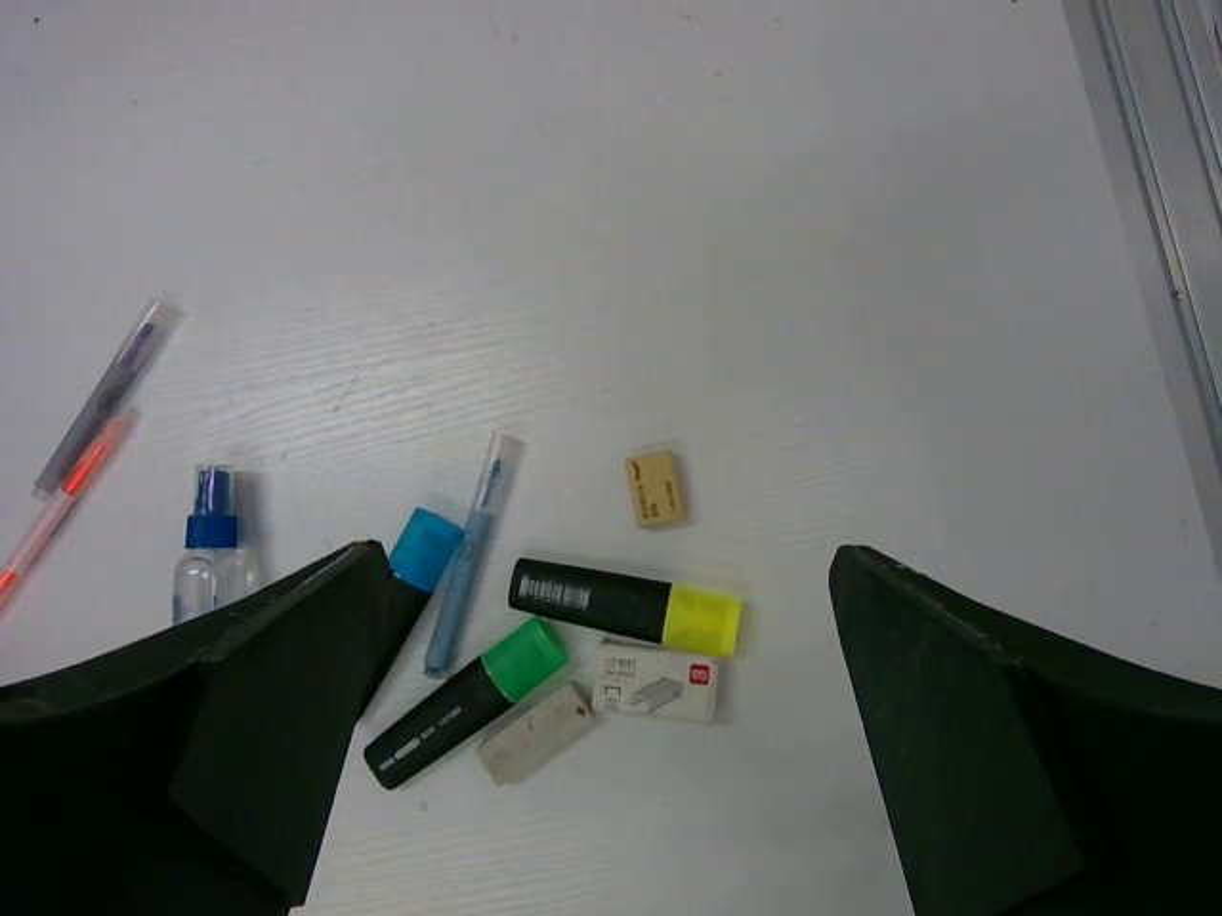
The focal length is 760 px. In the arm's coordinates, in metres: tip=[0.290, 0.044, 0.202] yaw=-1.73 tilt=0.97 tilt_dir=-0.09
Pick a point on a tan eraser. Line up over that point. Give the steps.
Tan eraser: at (659, 504)
Where the gripper would land: (655, 550)
Offset right in the image ≈ 0.003 m
Offset up in the image ≈ 0.021 m
Image right, in the arm's axes = (cos(yaw), sin(yaw)) = (cos(-1.73), sin(-1.73)) = (-0.159, -0.987)
Image up, in the arm's axes = (-sin(yaw), cos(yaw)) = (0.987, -0.159)
Move = offset right · image right + offset up · image up = 0.003 · (-0.159, -0.987) + 0.021 · (0.987, -0.159) = (0.020, -0.006) m
Target = tip + move = (0.290, 0.044) + (0.020, -0.006) = (0.310, 0.038) m
Length of the move = √(0.020² + (-0.006)²) = 0.021 m
Lined up before the move (within 0.02 m)? 0.021 ≥ 0.02, so no
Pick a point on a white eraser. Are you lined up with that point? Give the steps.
White eraser: at (642, 682)
Where the gripper would land: (655, 550)
Offset right in the image ≈ -0.005 m
Offset up in the image ≈ -0.058 m
Image right, in the arm's axes = (cos(yaw), sin(yaw)) = (cos(-1.73), sin(-1.73)) = (-0.159, -0.987)
Image up, in the arm's axes = (-sin(yaw), cos(yaw)) = (0.987, -0.159)
Move = offset right · image right + offset up · image up = -0.005 · (-0.159, -0.987) + (-0.058) · (0.987, -0.159) = (-0.056, 0.014) m
Target = tip + move = (0.290, 0.044) + (-0.056, 0.014) = (0.234, 0.058) m
Length of the move = √((-0.056)² + 0.014²) = 0.058 m
Lined up (within 0.02 m)? 0.058 ≥ 0.02, so no
